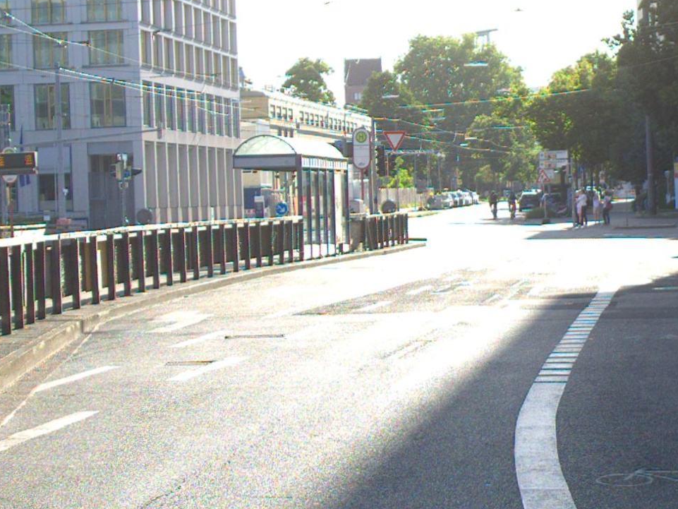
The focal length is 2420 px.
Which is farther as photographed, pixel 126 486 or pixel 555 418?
pixel 555 418

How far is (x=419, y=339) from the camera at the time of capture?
962 inches

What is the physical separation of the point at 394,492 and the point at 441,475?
2.91ft

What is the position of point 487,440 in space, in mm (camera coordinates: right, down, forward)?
(899, 1122, 14657)

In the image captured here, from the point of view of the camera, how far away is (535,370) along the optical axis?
1982 centimetres

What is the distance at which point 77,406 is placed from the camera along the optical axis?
17.5 meters

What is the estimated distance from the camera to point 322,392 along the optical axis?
725 inches

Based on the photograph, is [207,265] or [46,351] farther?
[207,265]

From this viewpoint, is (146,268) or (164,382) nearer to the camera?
(164,382)

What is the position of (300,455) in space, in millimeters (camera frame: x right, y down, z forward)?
(-228, 1165, 14120)

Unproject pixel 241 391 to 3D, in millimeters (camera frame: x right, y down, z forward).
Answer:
(-745, 1045, 18554)

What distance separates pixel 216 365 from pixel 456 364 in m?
2.16

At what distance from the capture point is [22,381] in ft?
63.7

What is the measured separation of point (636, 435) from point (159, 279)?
79.0 feet

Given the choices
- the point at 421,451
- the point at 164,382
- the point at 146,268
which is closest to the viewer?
the point at 421,451

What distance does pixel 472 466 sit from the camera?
13.4 m

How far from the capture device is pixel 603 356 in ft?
70.8

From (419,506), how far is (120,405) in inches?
235

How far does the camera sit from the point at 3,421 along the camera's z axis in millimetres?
16411

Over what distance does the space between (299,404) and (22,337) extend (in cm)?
719

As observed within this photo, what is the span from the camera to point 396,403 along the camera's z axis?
17.2 metres

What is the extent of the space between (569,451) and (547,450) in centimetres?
14

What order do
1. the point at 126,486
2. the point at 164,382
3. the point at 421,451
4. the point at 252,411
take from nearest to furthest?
1. the point at 126,486
2. the point at 421,451
3. the point at 252,411
4. the point at 164,382
